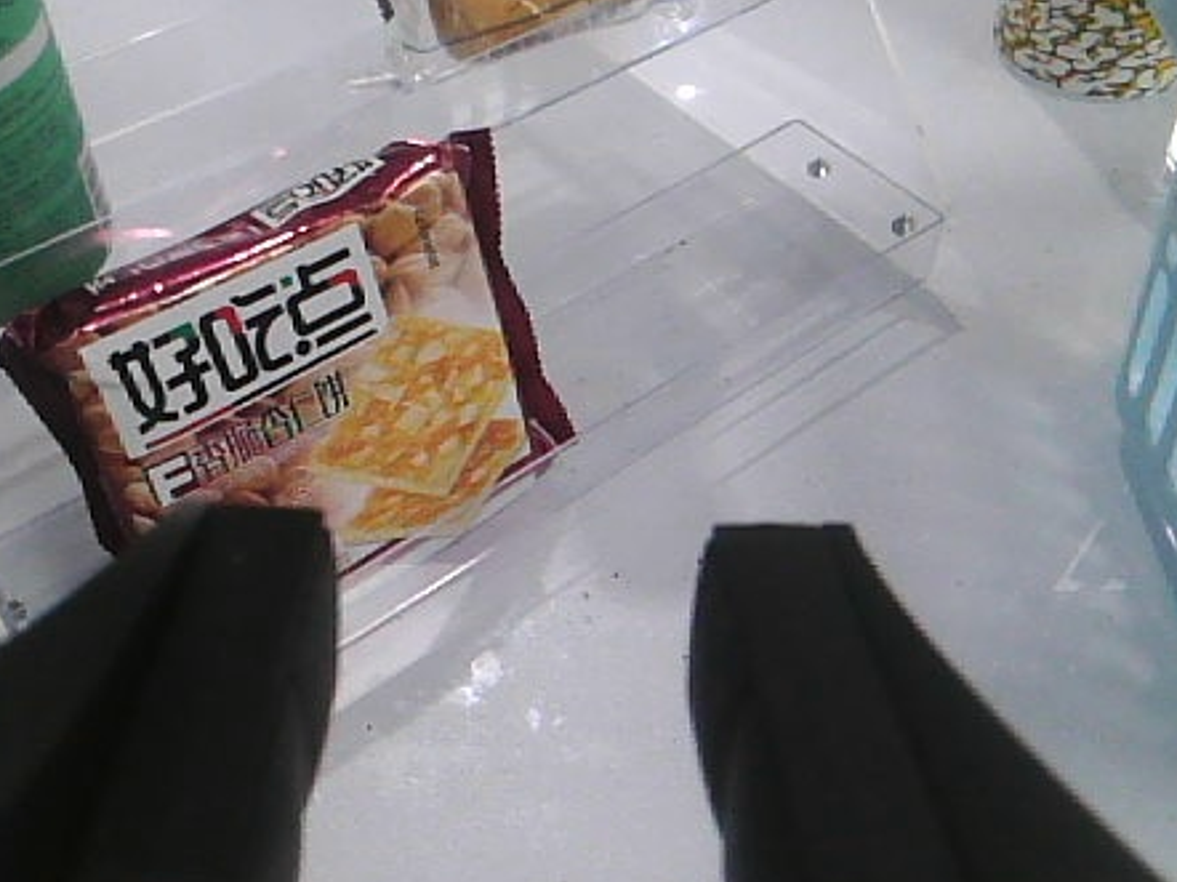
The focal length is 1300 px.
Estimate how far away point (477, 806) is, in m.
0.368
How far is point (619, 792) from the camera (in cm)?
37.0
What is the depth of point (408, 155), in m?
0.372
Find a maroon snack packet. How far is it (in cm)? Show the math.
Location: (326, 353)
Edges: (87, 493), (518, 291)
Size in the image = √((518 − 87)² + (493 − 291)²) = 476 px
True size ≈ 13.7 cm
Depth = focal length × true size ÷ size in the image = 1300 × 13.7 ÷ 476 = 37.4 cm
